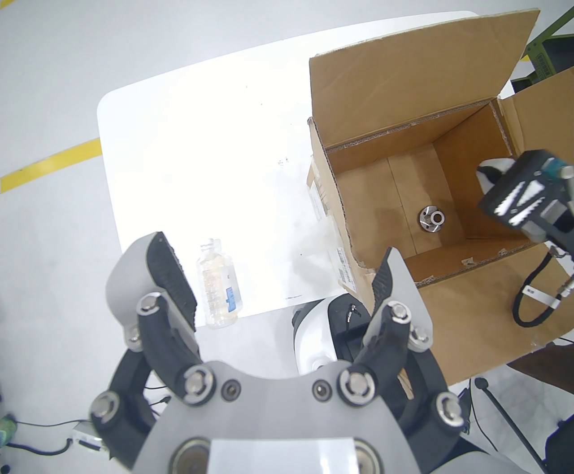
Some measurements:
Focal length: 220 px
So the gripper opens to 10 cm. Is the round metal flange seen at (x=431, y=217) too wide for it?
(a) Yes
(b) No

b

For moving the box seen at (x=405, y=120) to the round metal flange, state the direction in the image: up or down.
(a) down
(b) up

a

pick left or right: which way must the round metal flange move to be horizontally centred in the image?
(a) right
(b) left

b

Which horizontal direction must the box seen at (x=405, y=120) itself travel to be centred in the picture?
(a) right
(b) left

b

